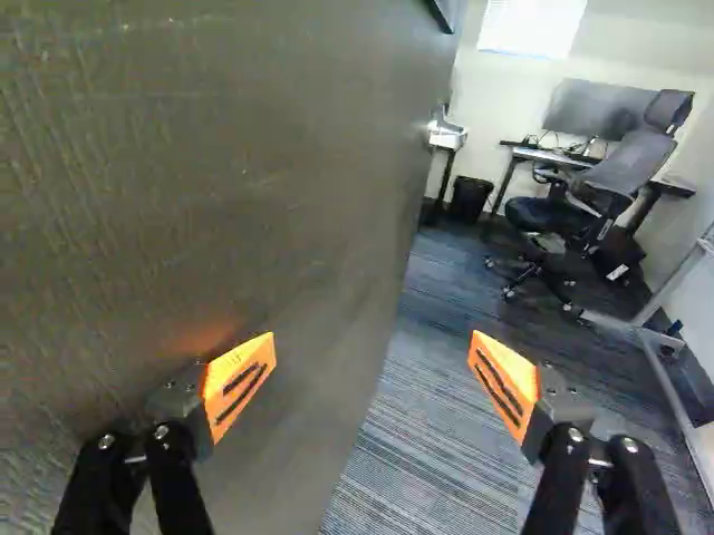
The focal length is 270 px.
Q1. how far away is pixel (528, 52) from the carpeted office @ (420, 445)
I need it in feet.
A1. 9.6 ft

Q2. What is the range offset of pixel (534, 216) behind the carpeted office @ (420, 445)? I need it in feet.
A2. 2.0 ft

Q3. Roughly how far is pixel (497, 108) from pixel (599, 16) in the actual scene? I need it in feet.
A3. 2.8 ft

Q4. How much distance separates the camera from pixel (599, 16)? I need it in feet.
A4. 6.0 ft

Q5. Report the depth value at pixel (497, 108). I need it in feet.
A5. 7.8 ft

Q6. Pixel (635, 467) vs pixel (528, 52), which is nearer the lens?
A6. pixel (635, 467)

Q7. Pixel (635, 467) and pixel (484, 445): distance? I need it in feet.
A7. 3.7 ft

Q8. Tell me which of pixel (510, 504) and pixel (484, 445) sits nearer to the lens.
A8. pixel (510, 504)

